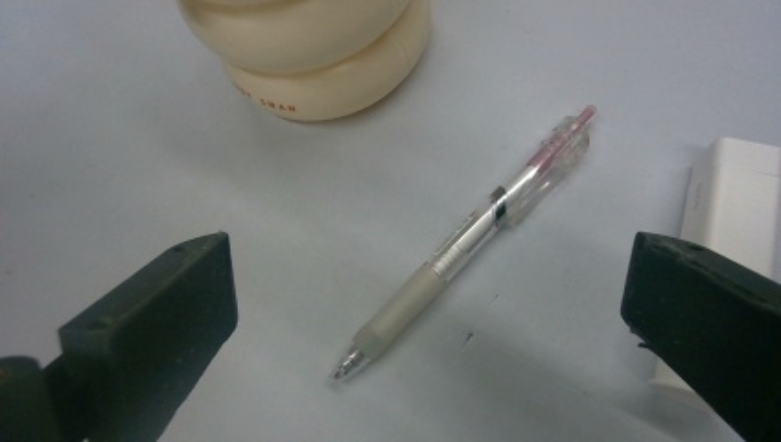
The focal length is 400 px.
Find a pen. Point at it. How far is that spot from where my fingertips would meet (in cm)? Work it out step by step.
Where the fingertips would meet: at (421, 251), depth ~ 11.2 cm
Pen: at (470, 242), depth ~ 15.4 cm
Ahead = object depth - fingertip depth = 15.4 - 11.2 = 4.2 cm
Right of the fingertips ~ 2.3 cm
Down from the fingertips ~ 0.0 cm
Distance = sqrt(ahead**2 + right**2 + down**2) = sqrt(4.2**2 + 2.3**2 + 0.0**2) = 4.8 cm
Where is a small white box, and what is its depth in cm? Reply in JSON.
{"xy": [728, 194], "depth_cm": 12.8}
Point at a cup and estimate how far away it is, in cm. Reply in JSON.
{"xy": [315, 56], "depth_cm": 14.7}
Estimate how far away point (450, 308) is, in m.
0.151
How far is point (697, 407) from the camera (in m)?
0.123
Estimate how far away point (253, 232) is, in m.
0.178
